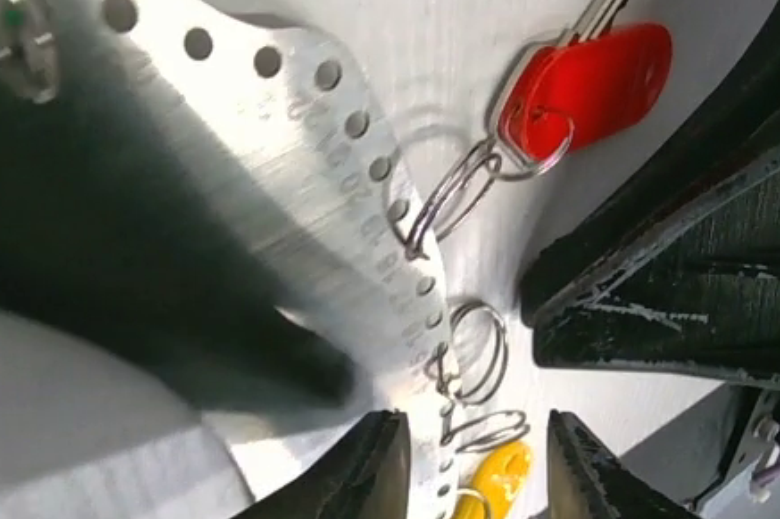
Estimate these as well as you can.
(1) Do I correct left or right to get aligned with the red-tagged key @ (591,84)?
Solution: right
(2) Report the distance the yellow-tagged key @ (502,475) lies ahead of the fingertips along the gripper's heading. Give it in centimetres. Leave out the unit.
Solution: 2.6
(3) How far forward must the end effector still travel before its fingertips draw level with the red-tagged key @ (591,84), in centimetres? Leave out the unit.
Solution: 5.6
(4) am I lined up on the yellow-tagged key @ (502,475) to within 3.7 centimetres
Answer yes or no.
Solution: no
